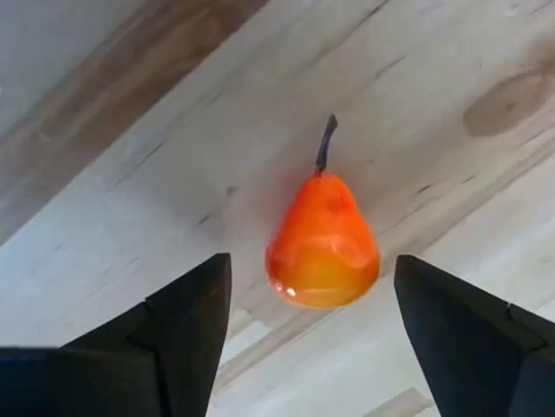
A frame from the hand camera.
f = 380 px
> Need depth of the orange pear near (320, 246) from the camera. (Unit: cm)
About 9.6 centimeters from the camera.
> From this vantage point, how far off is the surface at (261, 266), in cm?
Estimated at 12.8 centimeters.
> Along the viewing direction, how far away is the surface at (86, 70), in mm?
Roughly 83 millimeters.
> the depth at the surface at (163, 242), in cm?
Estimated at 11.3 centimeters.
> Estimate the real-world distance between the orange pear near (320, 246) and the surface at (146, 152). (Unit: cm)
Somewhere around 5.1 centimeters.
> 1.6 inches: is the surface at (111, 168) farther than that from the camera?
yes
